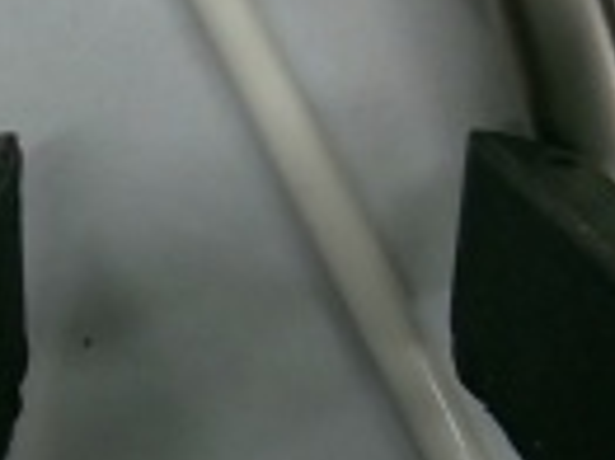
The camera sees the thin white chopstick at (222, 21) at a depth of 11 cm.
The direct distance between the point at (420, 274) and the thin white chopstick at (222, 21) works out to 4 cm.
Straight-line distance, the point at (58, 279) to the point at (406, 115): 4 cm.
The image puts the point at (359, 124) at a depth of 11 cm.
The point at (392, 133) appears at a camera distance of 11 cm.
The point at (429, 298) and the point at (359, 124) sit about 2 cm from each other.
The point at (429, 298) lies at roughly 12 cm from the camera.
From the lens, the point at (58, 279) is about 11 cm away.
